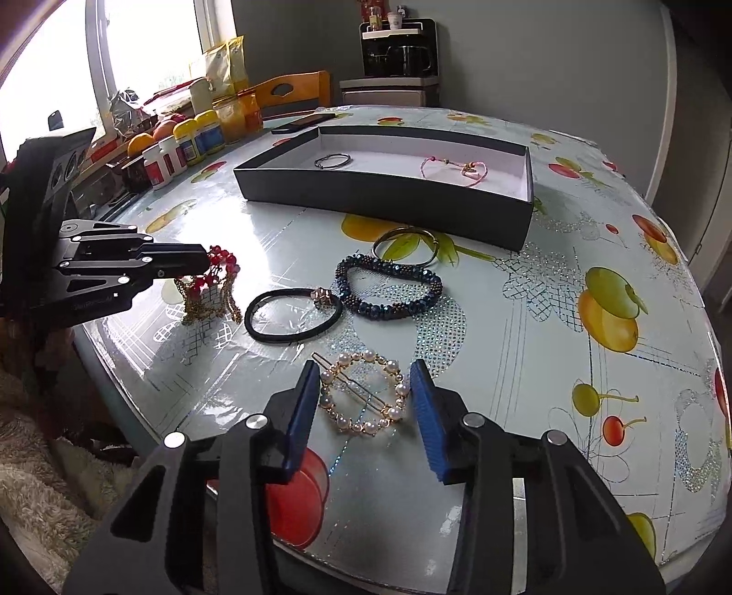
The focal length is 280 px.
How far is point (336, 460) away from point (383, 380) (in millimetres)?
44

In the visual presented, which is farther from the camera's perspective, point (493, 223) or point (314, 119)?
point (314, 119)

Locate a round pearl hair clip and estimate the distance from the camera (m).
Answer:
(364, 399), 0.125 m

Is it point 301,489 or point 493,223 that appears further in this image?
point 493,223

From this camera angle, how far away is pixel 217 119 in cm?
50.2

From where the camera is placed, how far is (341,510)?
9.0cm

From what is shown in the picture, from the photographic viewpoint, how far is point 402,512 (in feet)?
0.287

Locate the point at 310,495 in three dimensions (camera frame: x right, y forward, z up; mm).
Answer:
(-21, 93, -79)

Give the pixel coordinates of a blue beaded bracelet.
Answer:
(389, 286)

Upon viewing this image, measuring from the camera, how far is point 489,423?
0.071 m

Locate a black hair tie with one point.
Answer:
(293,316)

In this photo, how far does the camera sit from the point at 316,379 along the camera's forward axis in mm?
112

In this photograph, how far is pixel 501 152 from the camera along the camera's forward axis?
0.884 ft

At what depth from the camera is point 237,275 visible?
199mm

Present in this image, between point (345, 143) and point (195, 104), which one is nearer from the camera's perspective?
point (345, 143)

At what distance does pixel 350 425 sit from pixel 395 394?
0.026 metres

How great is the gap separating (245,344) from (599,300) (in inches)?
9.28

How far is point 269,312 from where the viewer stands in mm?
169

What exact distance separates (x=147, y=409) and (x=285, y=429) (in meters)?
0.121

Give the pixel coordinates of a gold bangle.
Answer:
(407,245)

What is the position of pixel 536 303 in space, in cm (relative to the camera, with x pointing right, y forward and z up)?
(10.8, 15.2, -0.2)
